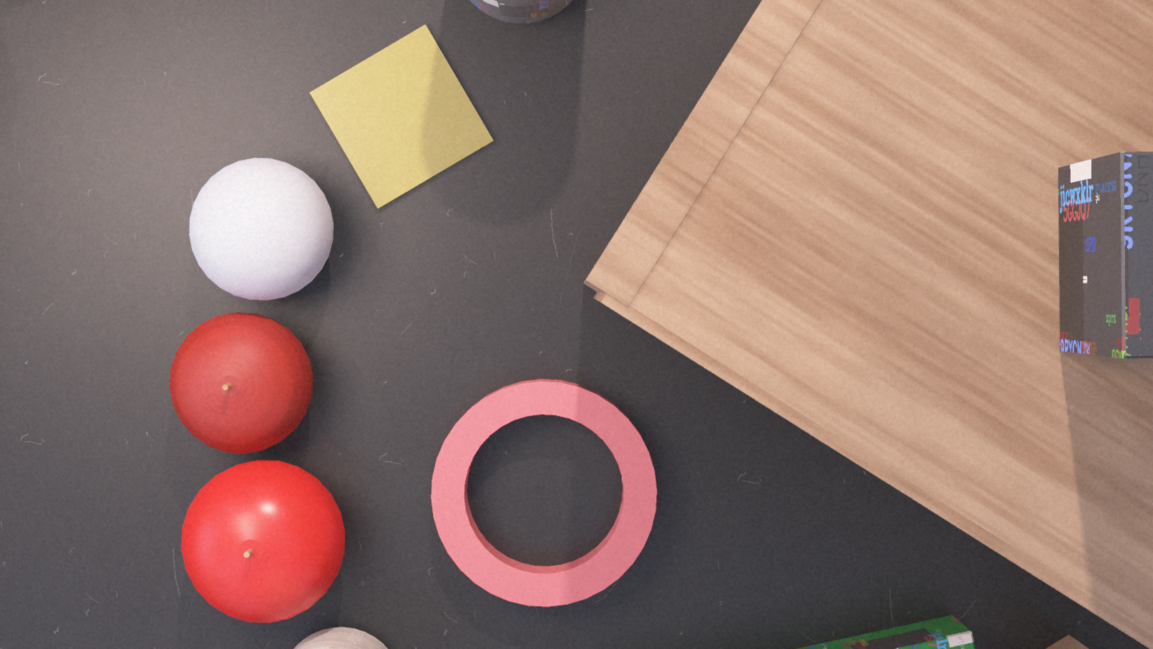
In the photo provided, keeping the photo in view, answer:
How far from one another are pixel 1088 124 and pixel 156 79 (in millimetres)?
483

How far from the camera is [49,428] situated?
0.907m

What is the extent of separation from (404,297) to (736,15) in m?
0.212

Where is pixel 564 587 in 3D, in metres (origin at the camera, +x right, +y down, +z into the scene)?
(-0.006, 0.125, 0.885)

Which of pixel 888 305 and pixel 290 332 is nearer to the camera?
pixel 888 305

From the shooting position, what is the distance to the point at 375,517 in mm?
908

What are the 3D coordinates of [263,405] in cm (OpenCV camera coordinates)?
(-14.3, 3.7, 85.0)

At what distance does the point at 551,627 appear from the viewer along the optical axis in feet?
2.983

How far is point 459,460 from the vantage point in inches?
34.79

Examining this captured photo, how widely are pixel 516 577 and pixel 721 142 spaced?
34.8 centimetres

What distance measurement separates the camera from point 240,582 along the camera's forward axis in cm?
84.1

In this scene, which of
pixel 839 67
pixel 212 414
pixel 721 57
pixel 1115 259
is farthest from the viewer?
pixel 721 57

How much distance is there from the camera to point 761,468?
0.908 metres

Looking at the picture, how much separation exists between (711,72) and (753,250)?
32.3 centimetres

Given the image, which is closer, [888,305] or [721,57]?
[888,305]

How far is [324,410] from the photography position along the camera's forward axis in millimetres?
907

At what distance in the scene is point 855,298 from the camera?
59.7cm

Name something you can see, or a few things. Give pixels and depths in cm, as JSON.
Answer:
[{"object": "tile", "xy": [401, 116], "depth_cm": 90.1}]
